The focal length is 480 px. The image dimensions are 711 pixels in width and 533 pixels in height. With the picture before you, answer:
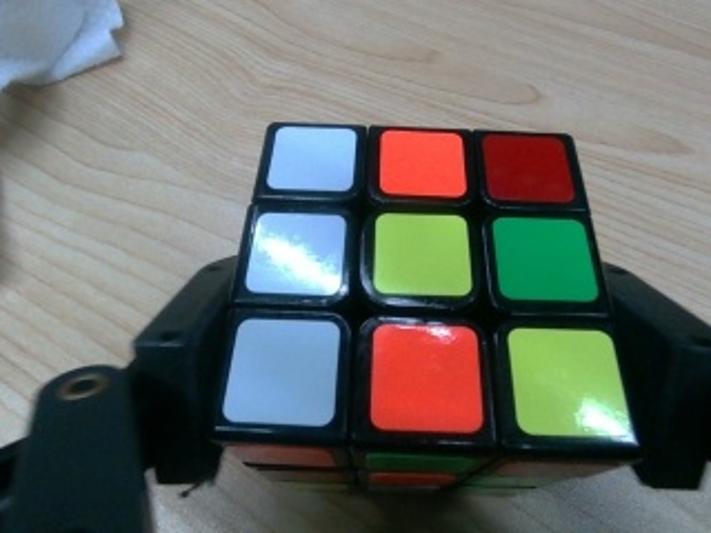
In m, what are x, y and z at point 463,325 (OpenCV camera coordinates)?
(0.014, 0.008, 0.062)

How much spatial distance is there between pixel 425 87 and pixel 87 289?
0.421 feet

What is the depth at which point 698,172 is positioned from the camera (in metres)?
0.152

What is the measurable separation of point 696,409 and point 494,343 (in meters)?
0.030

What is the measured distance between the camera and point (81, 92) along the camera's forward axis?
175 millimetres

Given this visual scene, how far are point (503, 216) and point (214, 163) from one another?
11.3 cm

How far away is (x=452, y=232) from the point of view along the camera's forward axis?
2.68 inches

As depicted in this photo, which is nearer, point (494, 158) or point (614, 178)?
point (494, 158)

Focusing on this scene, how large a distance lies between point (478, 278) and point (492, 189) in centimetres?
1.5

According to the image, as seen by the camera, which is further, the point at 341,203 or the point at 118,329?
the point at 118,329

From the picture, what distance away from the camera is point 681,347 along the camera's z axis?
0.203 ft

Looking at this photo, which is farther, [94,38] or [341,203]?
[94,38]

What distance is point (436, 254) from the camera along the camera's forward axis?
0.218 feet

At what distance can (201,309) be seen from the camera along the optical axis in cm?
7.0

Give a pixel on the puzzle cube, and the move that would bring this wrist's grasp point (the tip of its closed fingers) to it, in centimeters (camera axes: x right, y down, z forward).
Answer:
[423, 289], offset (-0.1, -0.5, -4.8)

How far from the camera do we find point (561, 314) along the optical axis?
0.062 m

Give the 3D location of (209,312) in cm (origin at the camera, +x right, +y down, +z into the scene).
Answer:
(-2.1, 0.7, 7.0)

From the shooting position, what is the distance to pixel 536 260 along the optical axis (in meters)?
0.066
